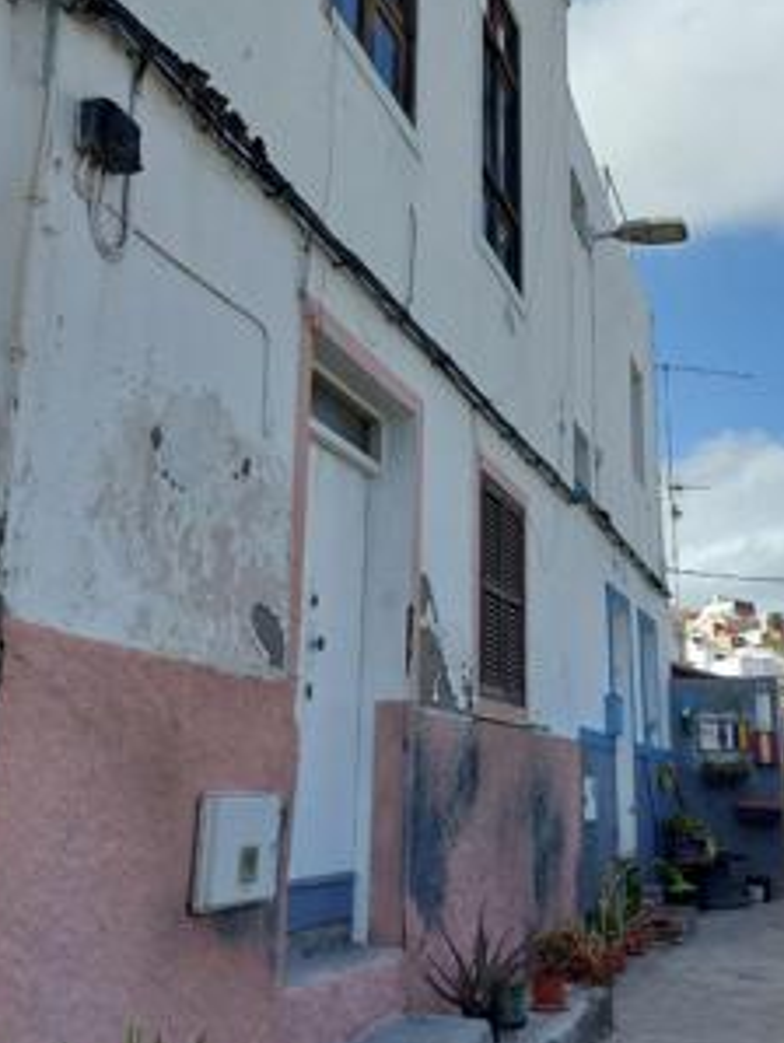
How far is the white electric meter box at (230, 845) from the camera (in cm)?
372.7
